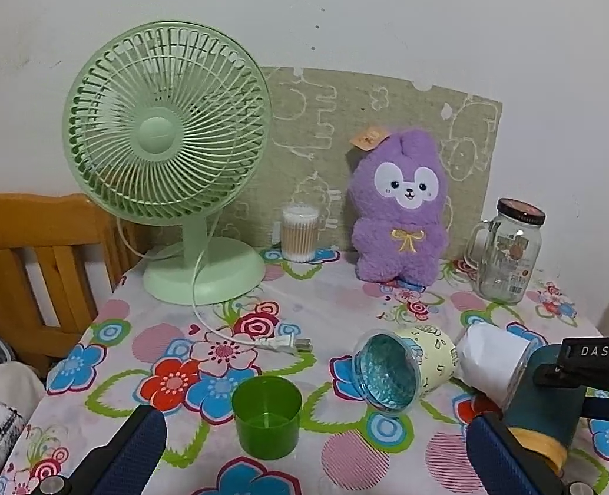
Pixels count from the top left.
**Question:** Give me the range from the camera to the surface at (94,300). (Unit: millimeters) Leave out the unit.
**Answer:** 617

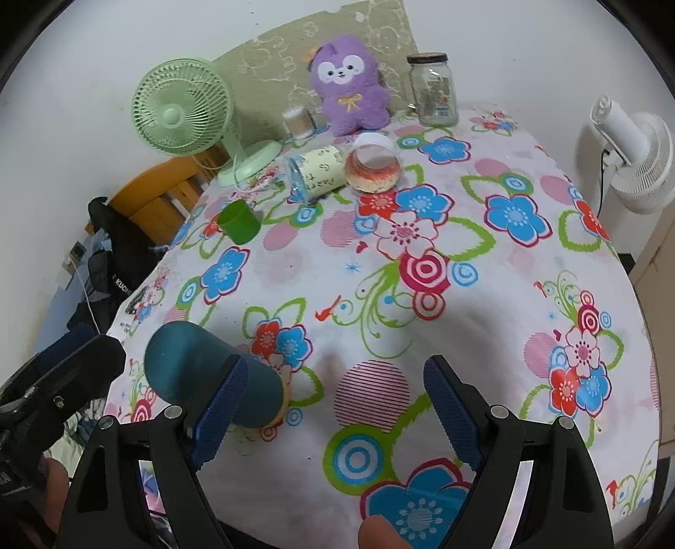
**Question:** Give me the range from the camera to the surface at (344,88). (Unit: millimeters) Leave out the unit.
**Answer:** 377

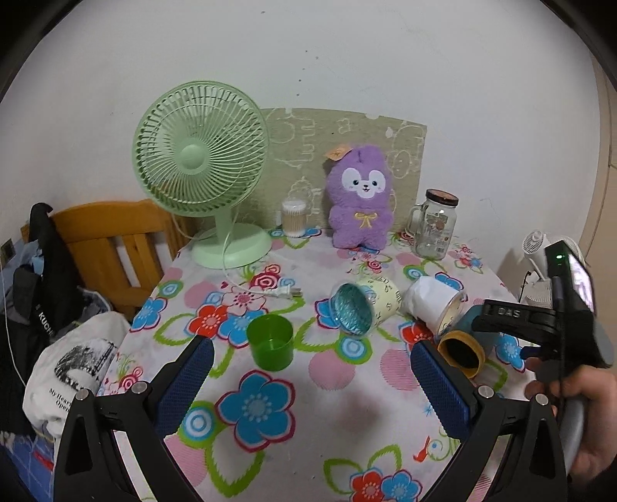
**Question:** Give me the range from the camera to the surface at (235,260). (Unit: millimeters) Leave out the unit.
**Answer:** 426

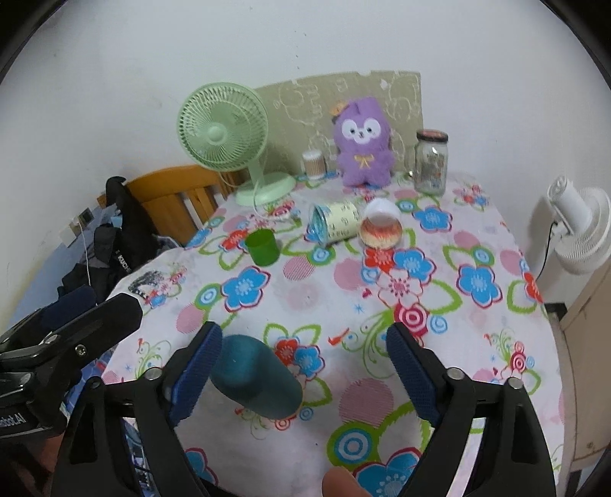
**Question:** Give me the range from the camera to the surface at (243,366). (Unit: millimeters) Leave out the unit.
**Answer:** 159

